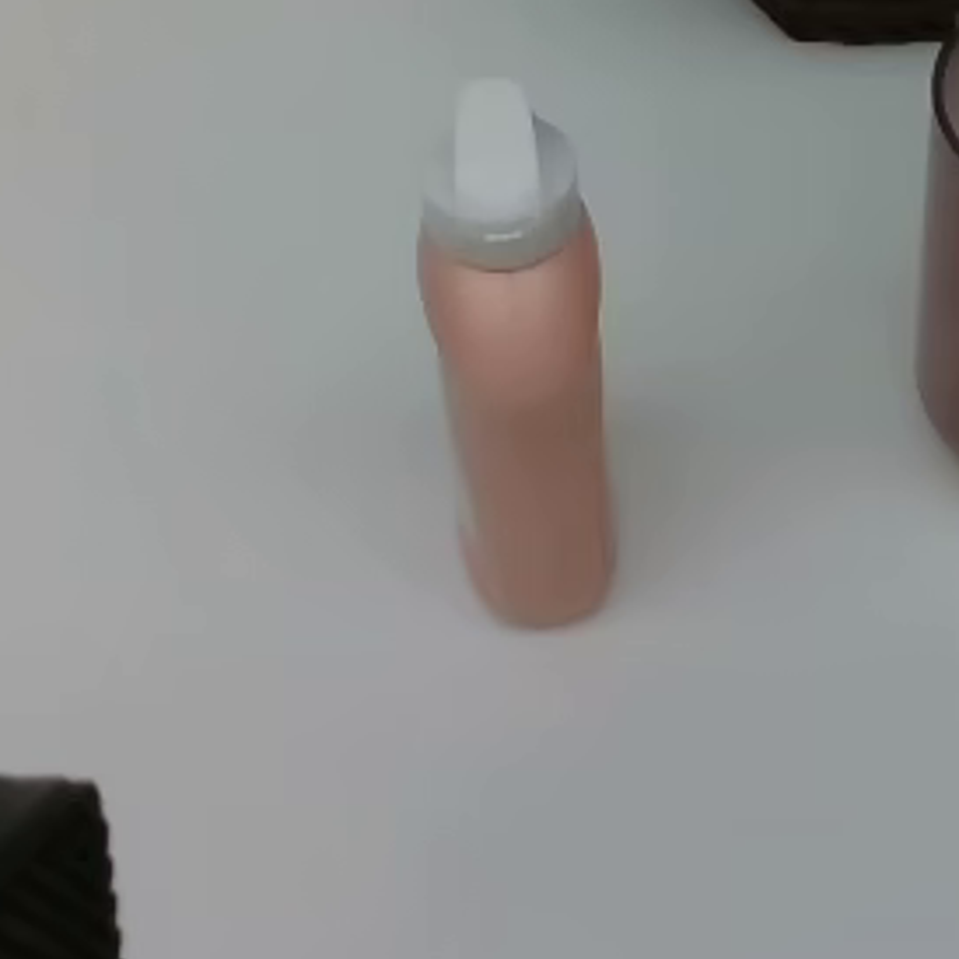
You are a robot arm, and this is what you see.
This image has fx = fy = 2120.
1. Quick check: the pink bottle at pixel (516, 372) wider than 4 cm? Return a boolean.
False
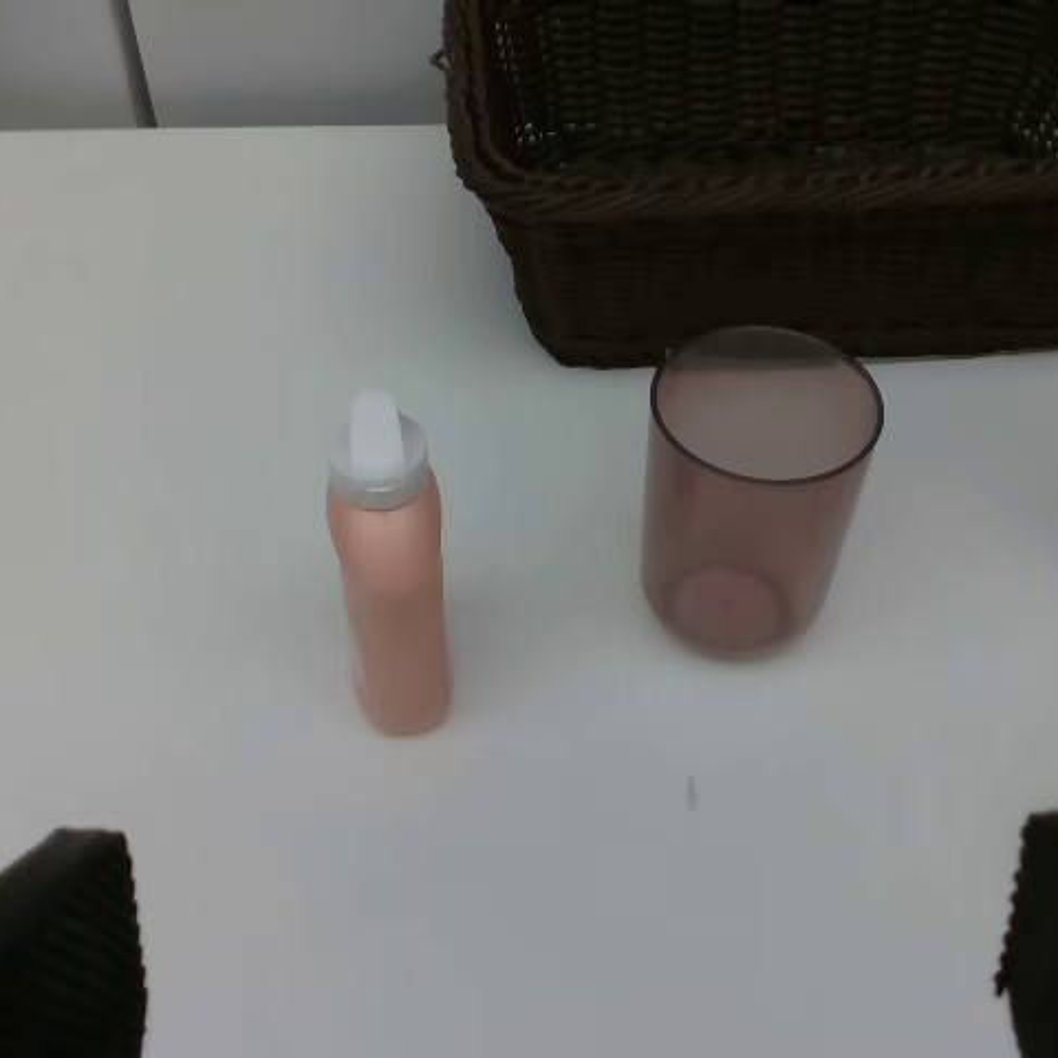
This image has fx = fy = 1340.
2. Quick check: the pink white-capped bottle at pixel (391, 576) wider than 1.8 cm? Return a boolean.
True
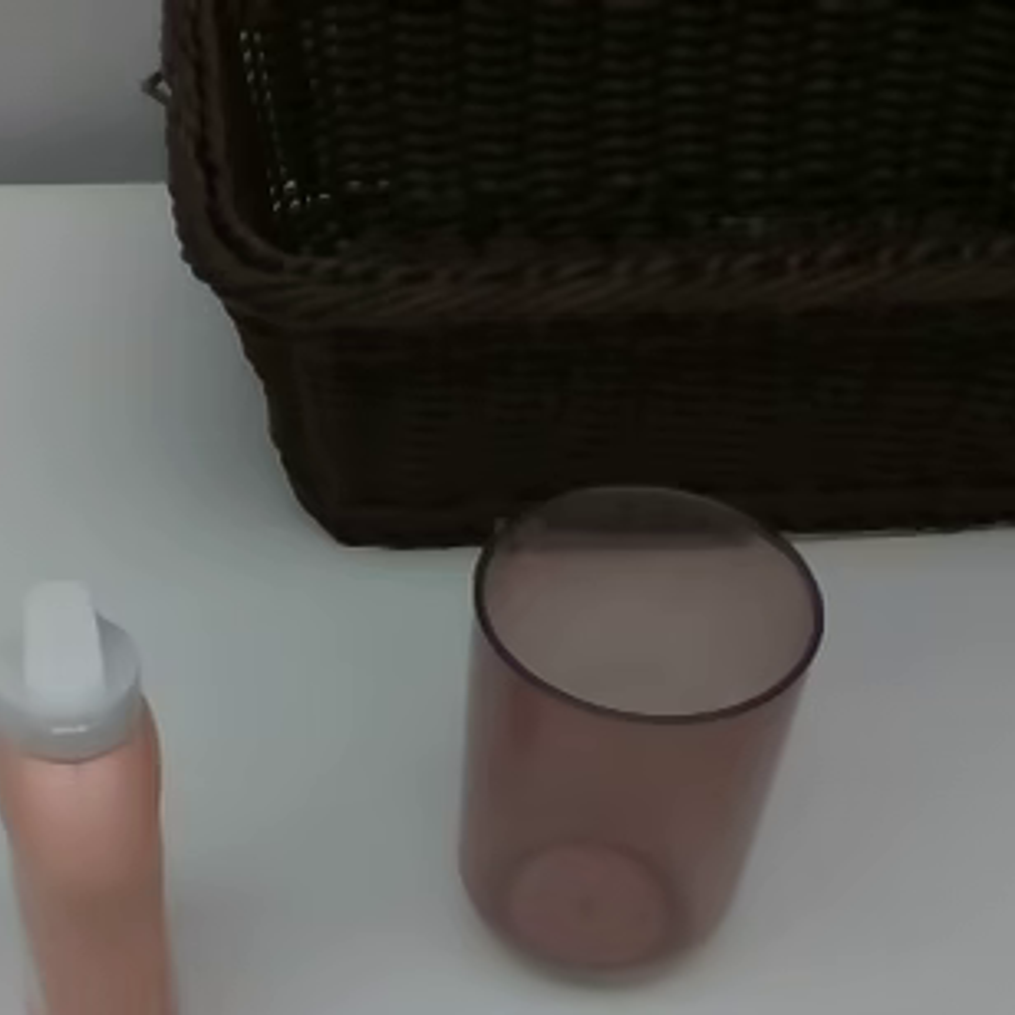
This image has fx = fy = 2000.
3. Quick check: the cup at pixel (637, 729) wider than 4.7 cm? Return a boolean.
True
